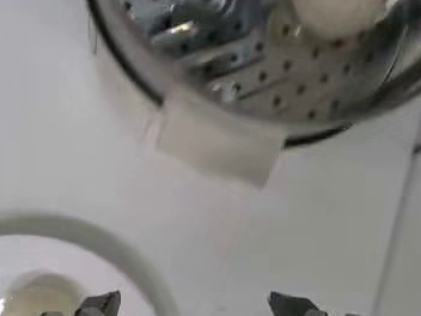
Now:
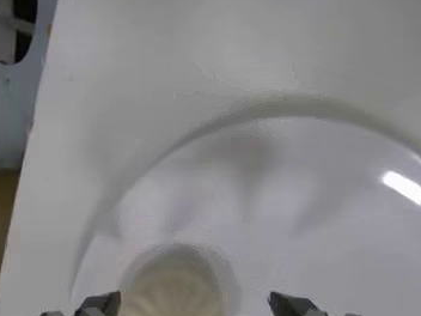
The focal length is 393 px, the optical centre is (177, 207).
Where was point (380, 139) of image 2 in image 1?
[95, 256]
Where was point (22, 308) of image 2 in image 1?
out of view
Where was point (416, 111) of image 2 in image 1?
[137, 235]
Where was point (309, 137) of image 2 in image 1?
[48, 248]
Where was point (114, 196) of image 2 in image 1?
out of view
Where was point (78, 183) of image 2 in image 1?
out of view
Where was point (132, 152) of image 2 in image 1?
out of view
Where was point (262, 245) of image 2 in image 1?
out of view
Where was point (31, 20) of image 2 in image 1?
out of view
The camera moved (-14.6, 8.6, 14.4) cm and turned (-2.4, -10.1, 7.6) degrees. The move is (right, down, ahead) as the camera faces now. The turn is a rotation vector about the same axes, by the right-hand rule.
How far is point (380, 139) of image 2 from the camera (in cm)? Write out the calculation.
Match in image 1: (95, 256)
Lens distortion: small
Corrected for the turn = (95, 256) rotated by (2.4, 10.1, -7.6) degrees = (171, 244)
Disparity in x = 171 - 380 = -209 px
Pixels from centre = 171 - 177 = -6 px
Depth = (focal length * move right - pixels from centre * move ahead) / disparity = (393 * (-14.6) - (-6) * 14.4) / (-209) = (-5737.8 - (-86.4)) / (-209) = -5651.4 / (-209) = 27.0 cm
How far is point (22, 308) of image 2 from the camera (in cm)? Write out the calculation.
Match in image 1: out of view, so can't triangulate
Depth: about 29.0 cm
